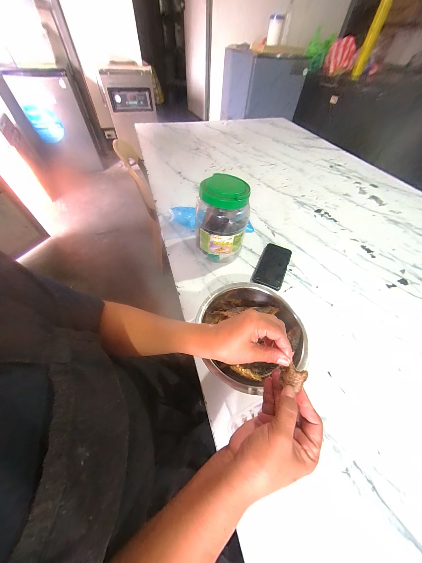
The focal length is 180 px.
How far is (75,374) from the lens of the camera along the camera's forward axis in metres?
0.172

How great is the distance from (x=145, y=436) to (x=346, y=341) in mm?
458

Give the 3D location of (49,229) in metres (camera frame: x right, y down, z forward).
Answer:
(-1.460, -0.473, 1.654)

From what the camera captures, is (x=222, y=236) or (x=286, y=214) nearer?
(x=222, y=236)

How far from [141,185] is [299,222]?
731 millimetres

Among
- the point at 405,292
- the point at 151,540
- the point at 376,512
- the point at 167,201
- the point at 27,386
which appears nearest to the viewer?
the point at 27,386

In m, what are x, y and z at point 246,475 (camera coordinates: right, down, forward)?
(0.035, 0.193, 0.182)

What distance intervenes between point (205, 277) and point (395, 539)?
20.73 inches

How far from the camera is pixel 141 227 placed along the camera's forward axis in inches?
69.87

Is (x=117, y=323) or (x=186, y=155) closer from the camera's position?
(x=117, y=323)

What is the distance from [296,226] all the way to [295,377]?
0.590 m

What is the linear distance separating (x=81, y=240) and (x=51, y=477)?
1859 mm

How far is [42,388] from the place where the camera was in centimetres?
15.4

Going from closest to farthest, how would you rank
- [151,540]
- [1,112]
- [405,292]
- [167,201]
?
[151,540] < [405,292] < [167,201] < [1,112]

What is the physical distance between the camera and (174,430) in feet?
1.096

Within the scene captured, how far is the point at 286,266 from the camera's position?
20.77 inches

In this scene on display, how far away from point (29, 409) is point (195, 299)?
33.9cm

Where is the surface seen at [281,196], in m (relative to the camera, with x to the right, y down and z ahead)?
(0.320, -0.386, 0.831)

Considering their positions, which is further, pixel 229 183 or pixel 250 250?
pixel 250 250

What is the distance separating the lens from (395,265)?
0.594m

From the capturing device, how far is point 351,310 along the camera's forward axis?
477 millimetres

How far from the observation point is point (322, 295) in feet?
1.644

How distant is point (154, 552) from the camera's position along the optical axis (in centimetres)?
17.3
